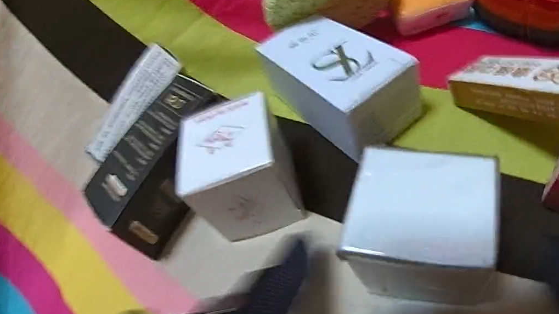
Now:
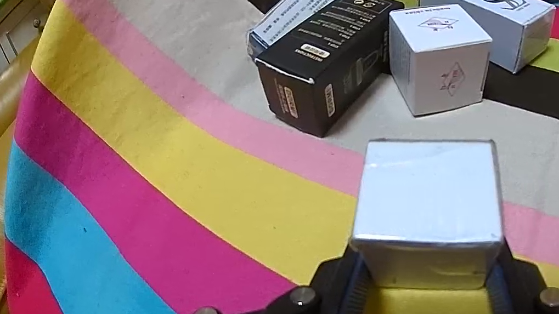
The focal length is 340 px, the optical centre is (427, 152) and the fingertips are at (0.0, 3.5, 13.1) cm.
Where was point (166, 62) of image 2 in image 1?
[51, 169]
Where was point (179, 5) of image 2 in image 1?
[52, 110]
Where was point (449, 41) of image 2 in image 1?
[220, 172]
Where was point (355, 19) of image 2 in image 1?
[158, 132]
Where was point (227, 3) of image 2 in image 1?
[87, 102]
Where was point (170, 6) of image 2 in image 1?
[45, 112]
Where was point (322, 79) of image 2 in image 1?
[121, 221]
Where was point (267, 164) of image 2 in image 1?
[118, 285]
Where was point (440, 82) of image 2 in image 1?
[232, 215]
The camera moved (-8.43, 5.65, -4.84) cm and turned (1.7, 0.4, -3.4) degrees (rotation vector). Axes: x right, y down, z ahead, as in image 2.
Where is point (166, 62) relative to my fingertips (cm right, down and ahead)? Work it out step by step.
Same point in image 1: (51, 169)
Lens distortion: too large to triangulate
Depth by eye ≈ 15.8 cm
Right of the camera ≈ -16.1 cm
Down from the camera ≈ -5.6 cm
From the fingertips = (right, down, depth) - fingertips = (-16.1, -5.6, 15.8) - (0.0, 3.5, 13.1) = (-16.1, -9.1, 2.7) cm
Is that point where the fingertips would close? no
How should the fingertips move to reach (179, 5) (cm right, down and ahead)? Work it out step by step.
Same point in image 1: (52, 110)
Lens distortion: too large to triangulate
Depth by eye ≈ 15.7 cm
Right of the camera ≈ -15.7 cm
Down from the camera ≈ -9.3 cm
From the fingertips = (right, down, depth) - fingertips = (-15.7, -9.3, 15.7) - (0.0, 3.5, 13.1) = (-15.7, -12.8, 2.6) cm
Is that point where the fingertips would close? no
